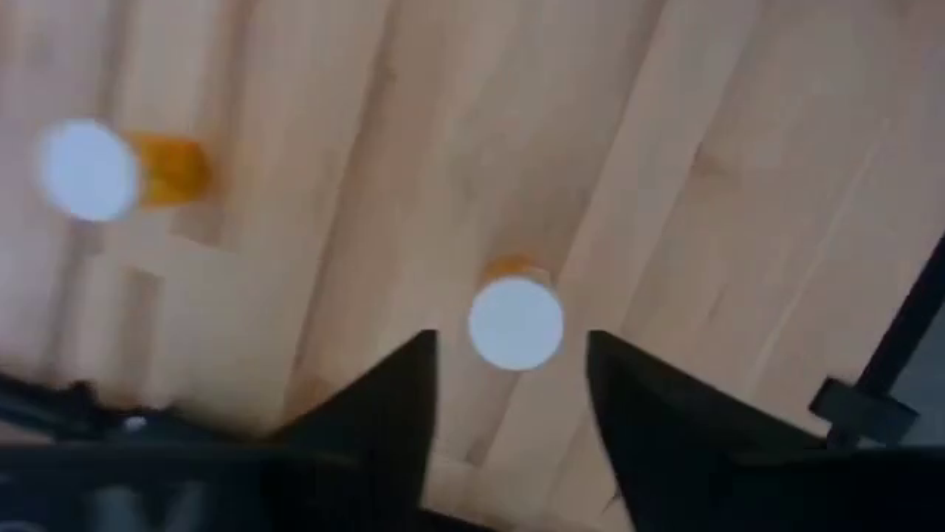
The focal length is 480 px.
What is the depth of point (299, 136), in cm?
27.4
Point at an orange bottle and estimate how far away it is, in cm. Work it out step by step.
Location: (516, 316)
Edges: (468, 312), (563, 312)
Size in pixels = 563 - 468 = 95 px
Real size ≈ 4.4 cm
Distance = focal length · real size / size in pixels = 480 · 4.4 / 95 = 22.2 cm
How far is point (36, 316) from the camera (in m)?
0.307
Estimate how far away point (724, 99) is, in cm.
25.9
